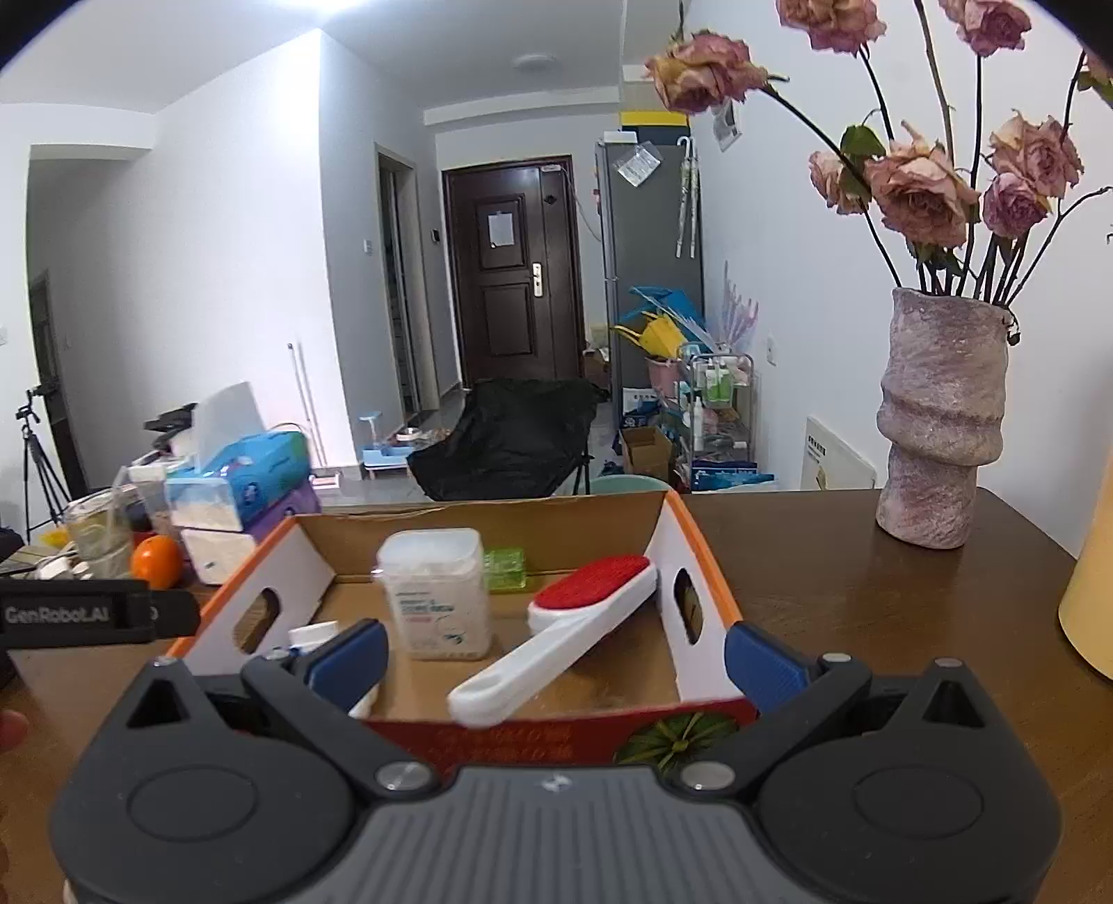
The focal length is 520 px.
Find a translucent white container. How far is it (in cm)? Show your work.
Location: (430, 572)
Edges: (388, 599), (486, 591)
Apparent size = √((486 − 388)² + (599 − 591)²) = 98 px
Real size ≈ 6.5 cm
Distance from the camera = focal length × real size ÷ apparent size = 520 × 6.5 ÷ 98 = 34.5 cm
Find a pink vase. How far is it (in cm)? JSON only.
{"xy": [940, 416], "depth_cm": 35.8}
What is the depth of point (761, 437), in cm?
185.1
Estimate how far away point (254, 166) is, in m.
2.06
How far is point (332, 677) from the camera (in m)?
0.10
